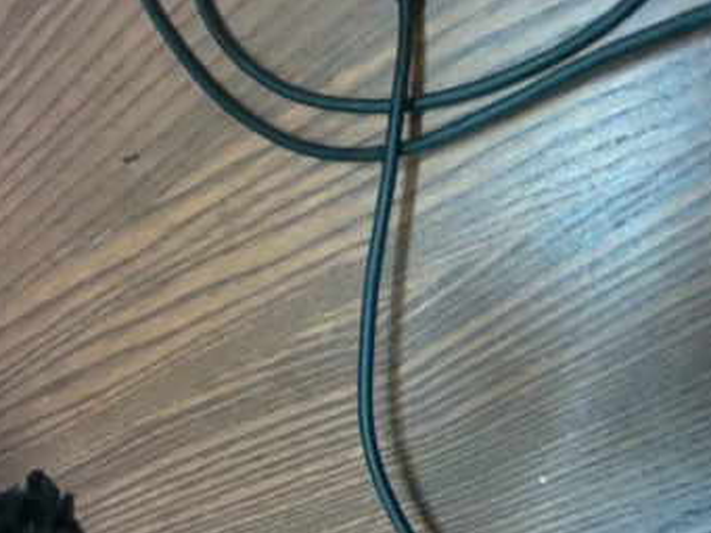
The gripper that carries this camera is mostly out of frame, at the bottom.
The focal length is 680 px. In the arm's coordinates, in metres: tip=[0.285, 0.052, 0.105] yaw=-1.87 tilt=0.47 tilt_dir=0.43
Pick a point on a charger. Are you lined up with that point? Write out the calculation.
Charger: at (369, 327)
Going straight down, the gripper lands at: (543, 357)
Gap right in the image ≈ -0.054 m
Gap up in the image ≈ 0.008 m
Image right, in the arm's axes = (cos(yaw), sin(yaw)) = (cos(-1.87), sin(-1.87)) = (-0.295, -0.956)
Image up, in the arm's axes = (-sin(yaw), cos(yaw)) = (0.956, -0.295)
Move = gap right × image right + gap up × image up = -0.054 × (-0.295, -0.956) + 0.008 × (0.956, -0.295) = (0.024, 0.049) m
Goal = tip + move = (0.285, 0.052) + (0.024, 0.049) = (0.309, 0.101) m
Distance to move = √(0.024² + 0.049²) = 0.055 m
Lined up (within 0.02 m)? 0.055 ≥ 0.02, so no
